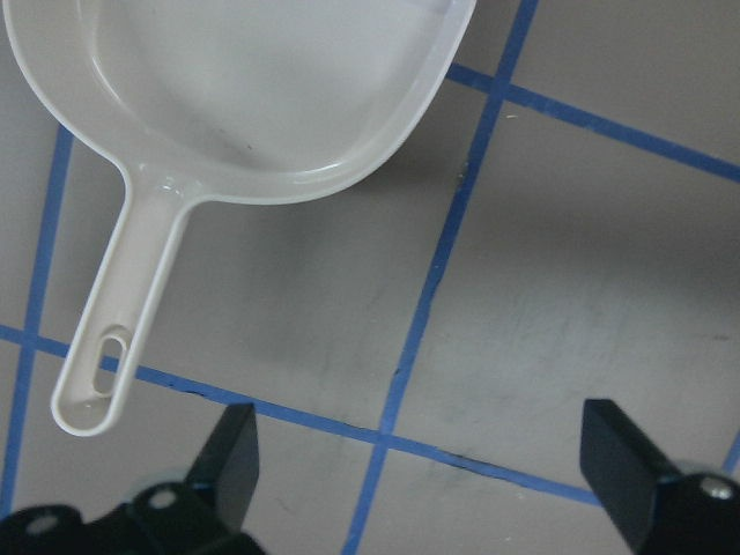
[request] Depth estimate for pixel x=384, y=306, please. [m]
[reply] 0.344 m
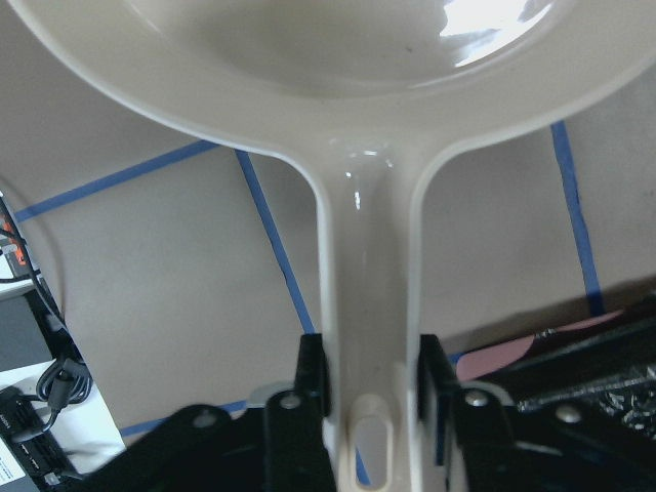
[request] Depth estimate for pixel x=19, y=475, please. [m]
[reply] 0.570 m
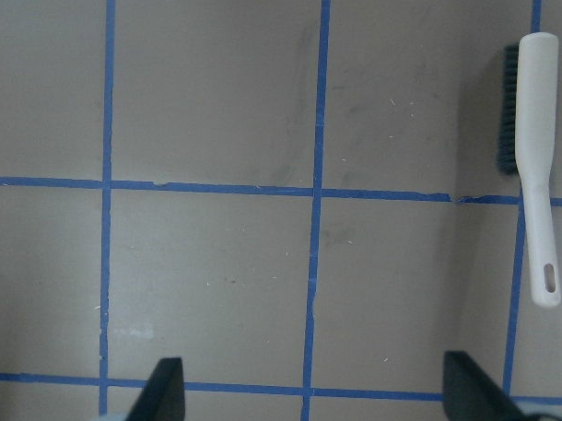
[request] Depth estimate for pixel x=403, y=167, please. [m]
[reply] 0.487 m
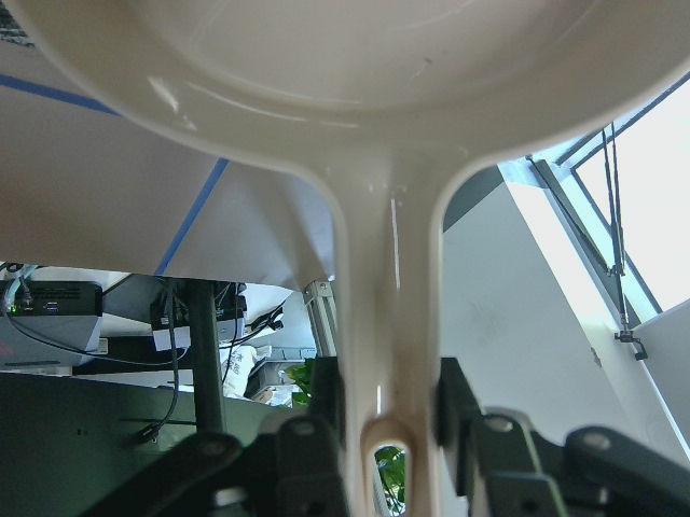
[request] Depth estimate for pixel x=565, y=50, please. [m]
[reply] 0.167 m
